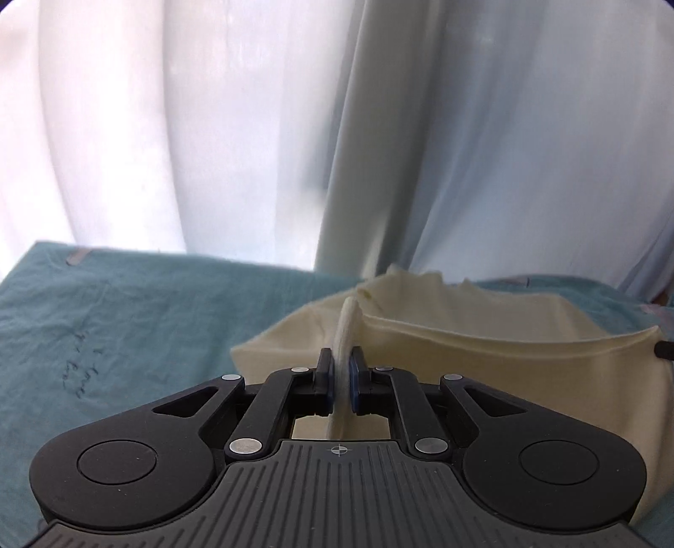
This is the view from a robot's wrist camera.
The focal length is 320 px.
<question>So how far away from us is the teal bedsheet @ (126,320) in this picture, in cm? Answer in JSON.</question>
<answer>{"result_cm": 26.8}</answer>
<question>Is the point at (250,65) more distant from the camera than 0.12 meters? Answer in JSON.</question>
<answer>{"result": true}</answer>
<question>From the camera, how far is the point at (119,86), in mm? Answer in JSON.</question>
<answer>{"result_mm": 234}</answer>
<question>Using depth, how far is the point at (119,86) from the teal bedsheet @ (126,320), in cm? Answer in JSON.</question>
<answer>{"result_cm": 25.6}</answer>
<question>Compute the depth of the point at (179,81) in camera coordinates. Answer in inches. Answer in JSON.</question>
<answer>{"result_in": 9.7}</answer>
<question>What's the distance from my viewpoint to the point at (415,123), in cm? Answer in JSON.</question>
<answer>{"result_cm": 30.3}</answer>
